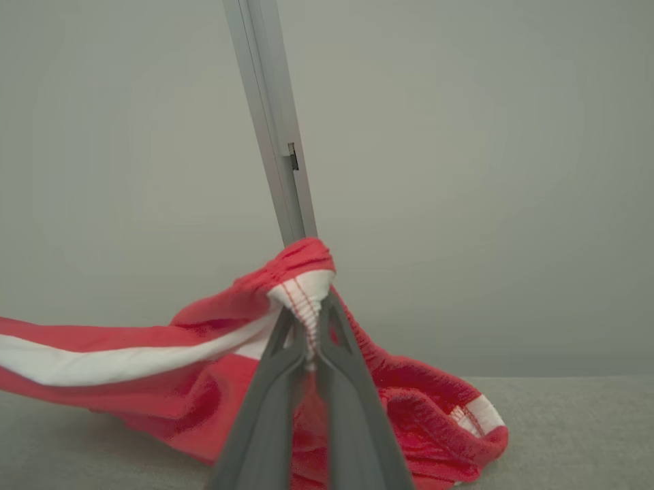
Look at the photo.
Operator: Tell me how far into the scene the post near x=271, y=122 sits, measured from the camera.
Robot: 453 mm
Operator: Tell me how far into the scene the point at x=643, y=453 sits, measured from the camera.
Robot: 172 mm
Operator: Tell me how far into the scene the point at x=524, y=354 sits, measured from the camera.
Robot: 547 mm
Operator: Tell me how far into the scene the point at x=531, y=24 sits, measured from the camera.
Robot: 352 mm
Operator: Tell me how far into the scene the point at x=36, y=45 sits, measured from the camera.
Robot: 445 mm
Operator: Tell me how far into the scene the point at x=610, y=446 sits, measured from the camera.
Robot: 178 mm
